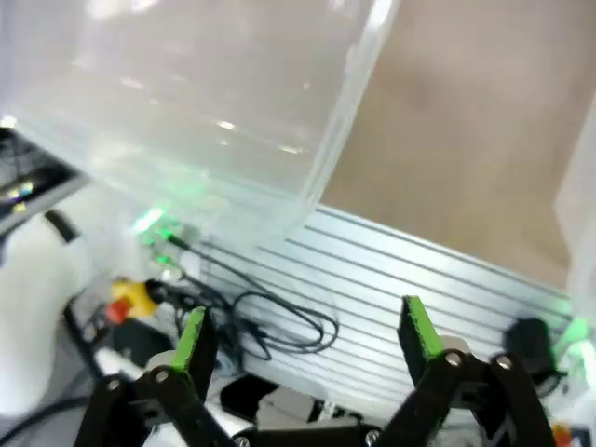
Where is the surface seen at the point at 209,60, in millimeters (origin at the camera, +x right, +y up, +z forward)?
(-69, 132, 236)

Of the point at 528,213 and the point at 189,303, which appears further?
the point at 189,303

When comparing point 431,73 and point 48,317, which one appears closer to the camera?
point 431,73

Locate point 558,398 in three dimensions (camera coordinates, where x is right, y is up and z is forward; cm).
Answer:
(42.5, -27.4, 38.3)

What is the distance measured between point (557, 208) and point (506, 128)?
0.075m

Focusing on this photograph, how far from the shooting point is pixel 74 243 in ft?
1.101

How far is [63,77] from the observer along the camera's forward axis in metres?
0.289

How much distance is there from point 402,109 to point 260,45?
111 mm

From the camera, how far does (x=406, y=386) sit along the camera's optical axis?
21.15 inches

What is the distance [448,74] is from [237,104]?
15.6 cm

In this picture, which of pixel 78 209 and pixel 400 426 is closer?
pixel 400 426

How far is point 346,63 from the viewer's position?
20.7 centimetres

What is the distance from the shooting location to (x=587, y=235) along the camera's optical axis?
0.647 ft

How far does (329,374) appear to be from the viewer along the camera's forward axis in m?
0.579

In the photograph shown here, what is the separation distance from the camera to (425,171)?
0.738 feet

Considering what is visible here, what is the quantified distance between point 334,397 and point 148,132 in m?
0.571

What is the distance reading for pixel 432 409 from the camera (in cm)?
7.7
